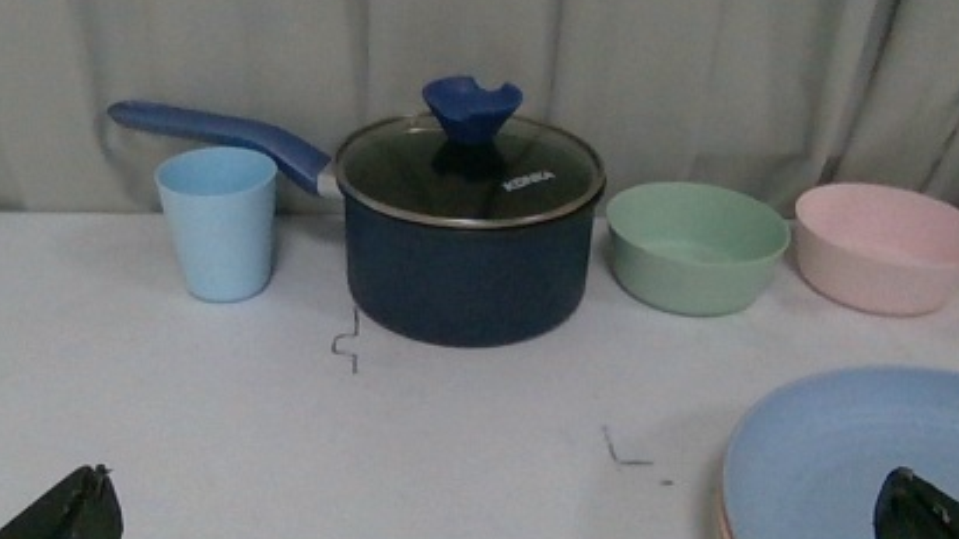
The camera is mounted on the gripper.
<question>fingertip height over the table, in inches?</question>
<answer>The drop is 10.2 inches.</answer>
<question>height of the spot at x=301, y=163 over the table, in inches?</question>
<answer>It's 3.2 inches up.</answer>
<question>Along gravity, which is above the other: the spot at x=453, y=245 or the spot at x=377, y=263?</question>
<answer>It's the spot at x=453, y=245.</answer>
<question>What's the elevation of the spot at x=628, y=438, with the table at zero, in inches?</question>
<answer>It's 0.0 inches up.</answer>
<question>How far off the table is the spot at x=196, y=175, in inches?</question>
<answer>It's 2.8 inches up.</answer>
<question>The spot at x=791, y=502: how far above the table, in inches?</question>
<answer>It's 0.7 inches up.</answer>
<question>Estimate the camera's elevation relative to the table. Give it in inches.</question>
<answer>It's 13.0 inches up.</answer>
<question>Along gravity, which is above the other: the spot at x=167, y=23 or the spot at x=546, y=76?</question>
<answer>It's the spot at x=167, y=23.</answer>
